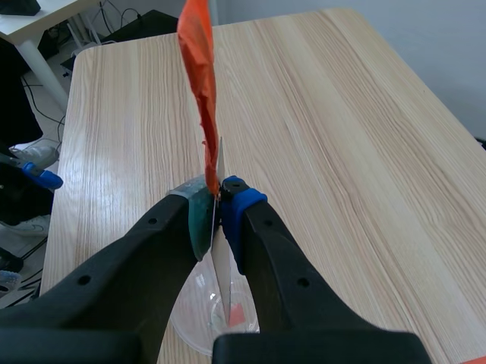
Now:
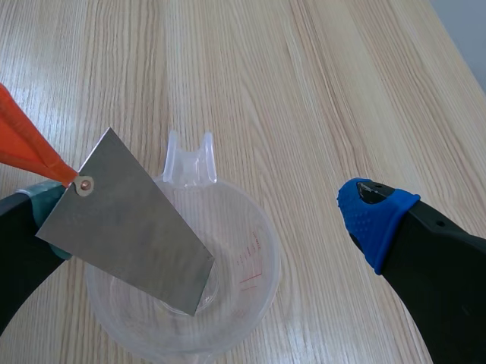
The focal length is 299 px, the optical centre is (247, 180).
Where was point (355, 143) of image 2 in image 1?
[349, 190]
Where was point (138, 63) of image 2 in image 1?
[179, 161]
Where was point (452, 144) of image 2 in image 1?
[435, 174]
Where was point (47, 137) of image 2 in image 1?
[127, 227]
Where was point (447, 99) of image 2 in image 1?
[427, 137]
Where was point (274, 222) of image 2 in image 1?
hidden
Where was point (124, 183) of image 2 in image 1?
moved
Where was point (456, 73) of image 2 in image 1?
[432, 113]
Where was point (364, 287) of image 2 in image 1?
[371, 304]
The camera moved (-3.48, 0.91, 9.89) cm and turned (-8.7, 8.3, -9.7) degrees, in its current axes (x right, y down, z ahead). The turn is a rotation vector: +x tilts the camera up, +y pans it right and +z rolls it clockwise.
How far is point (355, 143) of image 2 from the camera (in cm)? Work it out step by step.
Match in image 1: (349, 190)
Lens distortion: small
With the camera's turn undone = (349, 190) rotated by (8.7, -8.3, 9.7) degrees = (304, 158)
Disparity in x = 304 - 355 = -51 px
Pixels from centre = 304 - 247 = 57 px
Depth = (focal length * move right - pixels from centre * move ahead) / disparity = (299 * (-3.48) - 57 * 9.89) / (-51) = (-1040.52 - 563.73) / (-51) = -1604.25 / (-51) = 31.5 cm
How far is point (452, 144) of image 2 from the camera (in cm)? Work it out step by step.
Match in image 1: (435, 174)
Lens distortion: small
With the camera's turn undone = (435, 174) rotated by (8.7, -8.3, 9.7) degrees = (383, 157)
Disparity in x = 383 - 452 = -69 px
Pixels from centre = 383 - 247 = 136 px
Depth = (focal length * move right - pixels from centre * move ahead) / disparity = (299 * (-3.48) - 136 * 9.89) / (-69) = (-1040.52 - 1345.04) / (-69) = -2385.56 / (-69) = 34.6 cm
